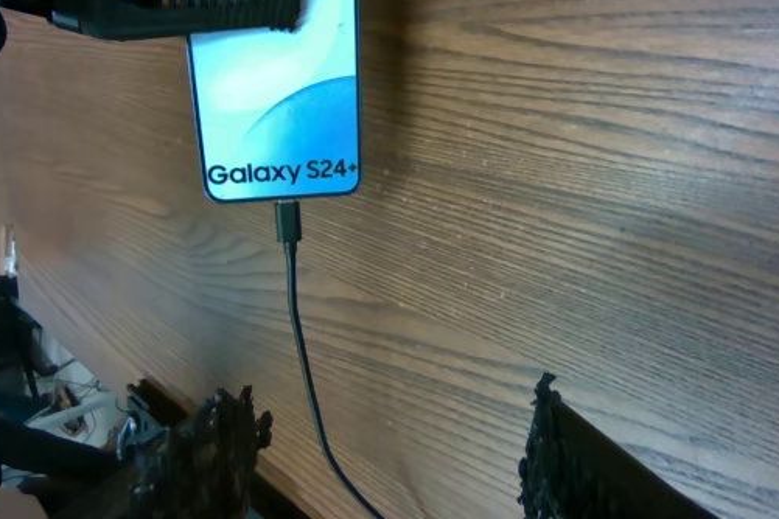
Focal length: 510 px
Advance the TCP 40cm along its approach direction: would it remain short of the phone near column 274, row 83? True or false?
False
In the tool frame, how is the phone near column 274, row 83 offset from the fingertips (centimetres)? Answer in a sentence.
In gripper coordinates, the offset from the fingertips to the phone near column 274, row 83 is 5.7cm to the left, 4.0cm up and 16.5cm forward.
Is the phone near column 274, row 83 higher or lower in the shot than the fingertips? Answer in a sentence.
In the shot, the phone near column 274, row 83 appears higher than the fingertips.
